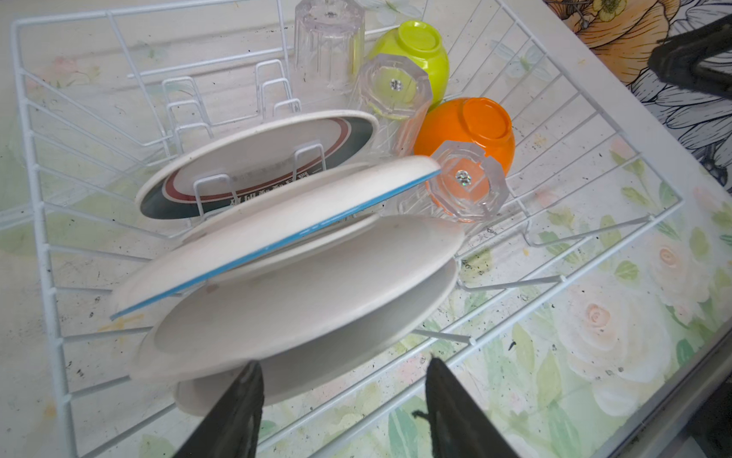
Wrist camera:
(1) Which of these two is further from the camera: the blue-edged white plate at (279,232), the spot at pixel (593,207)?
Solution: The spot at pixel (593,207), by depth.
(2) The spot at pixel (648,11): how much farther than the spot at pixel (558,318)? I need it in millimetres.
Solution: It's 193 millimetres farther away.
(3) What depth does the camera see the spot at pixel (553,132) at? I need it in millimetres.
Solution: I'd estimate 443 millimetres.
(4) How far from the camera would you say the spot at pixel (48,404) is? I need it in millimetres.
Solution: The depth is 207 millimetres.
(5) Distance of the spot at pixel (657,157) from the lens? I need it in millimetres.
Solution: Looks like 472 millimetres.
(6) From the camera, how far is the spot at pixel (650,196)? I need it in millimetres.
Solution: Close to 436 millimetres.
(7) From the blue-edged white plate at (279,232), how far is the spot at pixel (558,318)? I need it in millimetres.
Solution: About 342 millimetres, straight-line.
